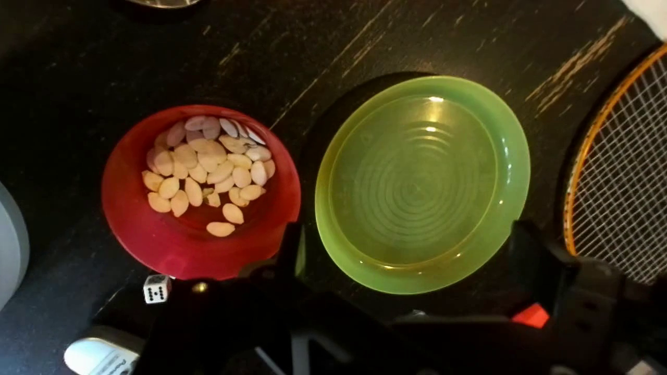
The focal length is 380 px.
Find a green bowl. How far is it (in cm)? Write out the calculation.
Location: (417, 188)
Edges: (363, 285), (478, 84)
Size in pixels = sqrt((478 - 363)**2 + (285 - 84)**2) = 232 px
True size ~ 18.9 cm
Distance = focal length * true size / size in pixels = 380 * 18.9 / 232 = 31.0 cm
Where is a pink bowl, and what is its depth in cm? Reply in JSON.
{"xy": [177, 255], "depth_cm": 28.3}
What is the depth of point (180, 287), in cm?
10.8
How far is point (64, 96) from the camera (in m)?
0.249
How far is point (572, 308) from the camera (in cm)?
9.1
